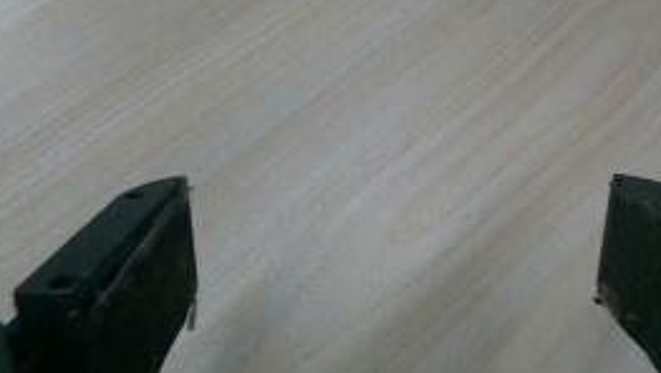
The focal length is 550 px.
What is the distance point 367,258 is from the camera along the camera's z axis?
129 millimetres

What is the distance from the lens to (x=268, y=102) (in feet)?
0.491

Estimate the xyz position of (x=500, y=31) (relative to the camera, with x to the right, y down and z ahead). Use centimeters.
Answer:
(5.1, -4.7, 16.1)

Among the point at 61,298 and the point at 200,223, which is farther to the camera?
the point at 200,223

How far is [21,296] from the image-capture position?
66mm

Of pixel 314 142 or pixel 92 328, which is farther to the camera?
pixel 314 142

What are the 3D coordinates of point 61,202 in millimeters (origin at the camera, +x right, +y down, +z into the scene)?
(-65, 4, 136)

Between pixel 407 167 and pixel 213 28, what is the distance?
0.072 m

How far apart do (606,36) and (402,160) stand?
0.078 metres

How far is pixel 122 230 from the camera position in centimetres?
7.9

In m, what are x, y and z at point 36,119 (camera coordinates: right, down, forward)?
(-0.077, -0.018, 0.147)

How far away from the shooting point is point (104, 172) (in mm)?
140

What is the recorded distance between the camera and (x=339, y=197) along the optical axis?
13.6 centimetres

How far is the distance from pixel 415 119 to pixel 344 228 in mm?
37

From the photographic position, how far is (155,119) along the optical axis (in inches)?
5.79

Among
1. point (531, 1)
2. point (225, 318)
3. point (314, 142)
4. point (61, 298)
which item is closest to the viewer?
point (61, 298)

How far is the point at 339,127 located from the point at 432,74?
0.032 m

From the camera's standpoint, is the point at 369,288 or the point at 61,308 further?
the point at 369,288

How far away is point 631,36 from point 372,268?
10.9cm

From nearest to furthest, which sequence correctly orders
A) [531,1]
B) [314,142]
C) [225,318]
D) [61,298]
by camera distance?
1. [61,298]
2. [225,318]
3. [314,142]
4. [531,1]

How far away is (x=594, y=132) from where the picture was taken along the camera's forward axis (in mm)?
145

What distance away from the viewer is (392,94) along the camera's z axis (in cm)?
15.1
